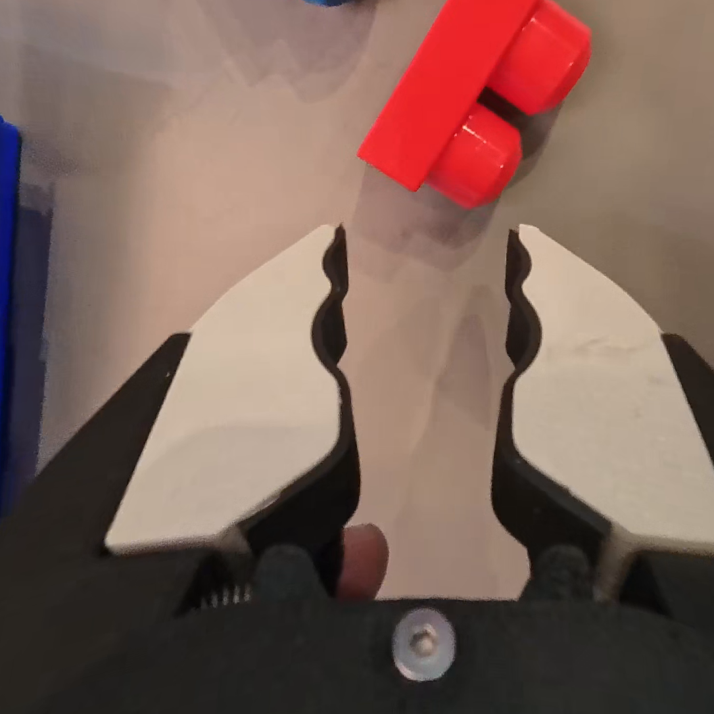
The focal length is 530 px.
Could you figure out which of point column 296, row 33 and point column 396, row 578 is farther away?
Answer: point column 396, row 578
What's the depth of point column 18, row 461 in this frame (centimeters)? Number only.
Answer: 24.9
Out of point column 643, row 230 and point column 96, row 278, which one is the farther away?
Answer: point column 96, row 278
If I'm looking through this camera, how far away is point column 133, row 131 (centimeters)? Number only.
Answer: 18.2
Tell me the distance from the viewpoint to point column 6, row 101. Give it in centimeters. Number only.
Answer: 19.0
